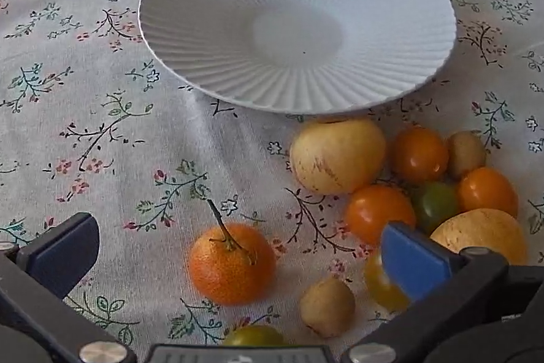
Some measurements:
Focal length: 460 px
Q1. Starting from the floral cloth seen at (57, 126), which way in the image do you go to reach the stemmed tangerine seen at (232, 262): up or down?
A1. Down

Q2. Is the stemmed tangerine seen at (232, 262) too wide to be grasped by fingers that can open only to 20 mm?
A2. Yep

Q3. Which vertical direction in the image is the floral cloth seen at (57, 126) from the white ribbed plate seen at (192, 15)? Answer up or down.
A3. Down

Q4. Given that the white ribbed plate seen at (192, 15) won't move, must the floral cloth seen at (57, 126) go left or right to reach it?
A4. Right

Q5. Taking the floral cloth seen at (57, 126) as the fixed target, in which direction, right or left, must the stemmed tangerine seen at (232, 262) travel within the frame?
A5. Left

Q6. If someone dragged the stemmed tangerine seen at (232, 262) to the floral cloth seen at (57, 126), would that drag bring the object closer to the camera or farther from it?
A6. Farther

Q7. The stemmed tangerine seen at (232, 262) is the target. Does the white ribbed plate seen at (192, 15) need to go farther from the camera or closer to it to reach it? Answer with one word.
A7. Closer

